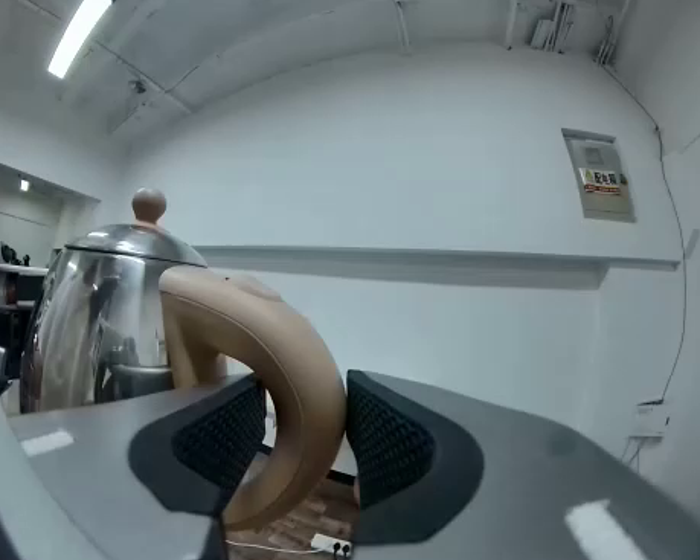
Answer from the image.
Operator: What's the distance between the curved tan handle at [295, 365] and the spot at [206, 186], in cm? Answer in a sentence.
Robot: The segment joining the curved tan handle at [295, 365] and the spot at [206, 186] has a length of 204.2 cm.
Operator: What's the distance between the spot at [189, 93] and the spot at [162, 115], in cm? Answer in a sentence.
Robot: The segment joining the spot at [189, 93] and the spot at [162, 115] has a length of 63.2 cm.
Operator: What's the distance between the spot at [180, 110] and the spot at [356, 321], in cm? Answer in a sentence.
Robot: The segment joining the spot at [180, 110] and the spot at [356, 321] has a length of 296.3 cm.
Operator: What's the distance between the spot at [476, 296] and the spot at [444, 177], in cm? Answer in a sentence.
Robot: The segment joining the spot at [476, 296] and the spot at [444, 177] has a length of 63.9 cm.
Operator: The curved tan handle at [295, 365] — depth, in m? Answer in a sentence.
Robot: The camera is separated from the curved tan handle at [295, 365] by 0.090 m.
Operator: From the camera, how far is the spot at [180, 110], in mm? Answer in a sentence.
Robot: The spot at [180, 110] appears at a camera distance of 1807 mm.
